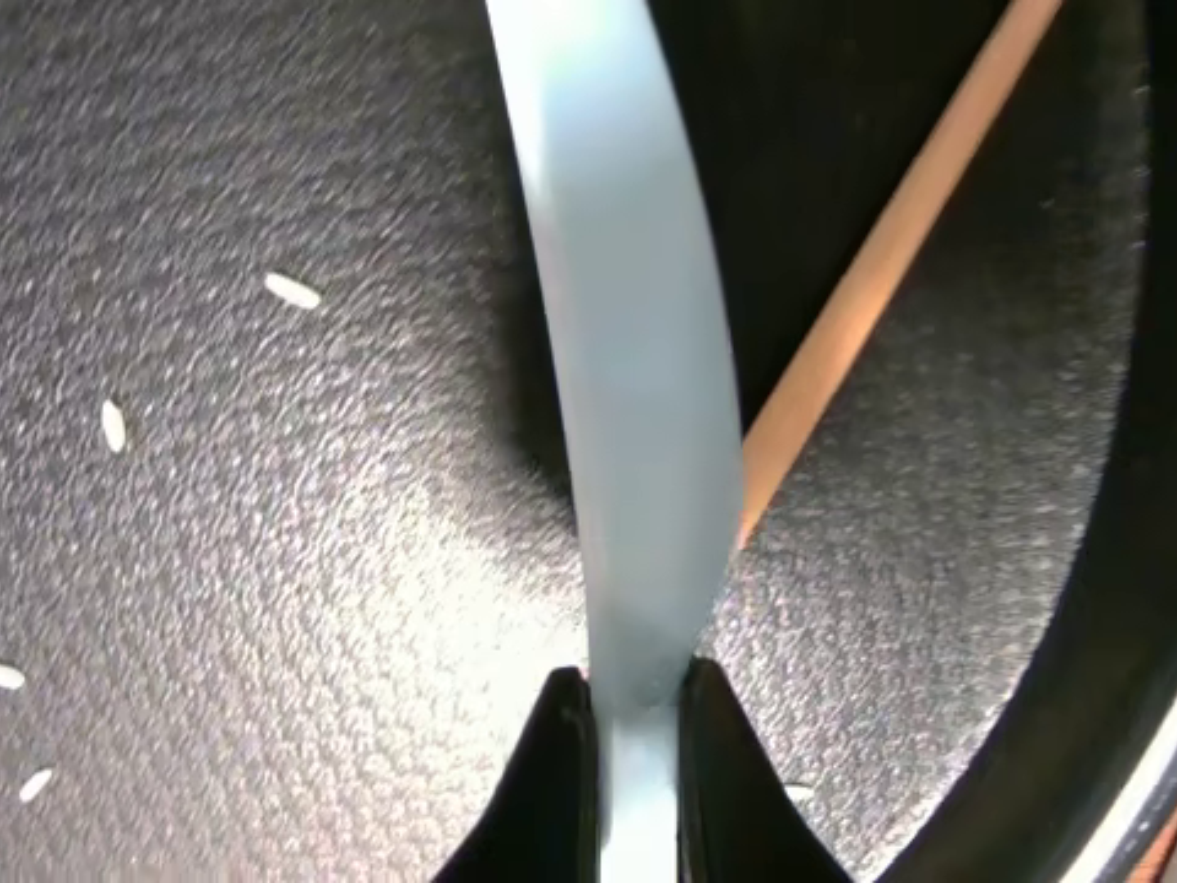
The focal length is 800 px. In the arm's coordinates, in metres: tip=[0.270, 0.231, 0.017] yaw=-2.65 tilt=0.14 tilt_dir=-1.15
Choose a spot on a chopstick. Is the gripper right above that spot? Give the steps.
Chopstick: at (859, 298)
Where the gripper would land: (641, 730)
Error right in the picture ~ 0.029 m
Error up in the picture ~ 0.048 m
Picture right, in the arm's axes = (cos(yaw), sin(yaw)) = (cos(-2.65), sin(-2.65)) = (-0.882, -0.472)
Picture up, in the arm's axes = (-sin(yaw), cos(yaw)) = (0.472, -0.882)
Move = error right * picture right + error up * picture up = 0.029 * (-0.882, -0.472) + 0.048 * (0.472, -0.882) = (-0.003, -0.056) m
Target = tip + move = (0.270, 0.231) + (-0.003, -0.056) = (0.267, 0.175) m
Distance to move = sqrt((-0.003)**2 + (-0.056)**2) = 0.056 m
Lined up (within 0.02 m)? 0.056 >= 0.02, so no
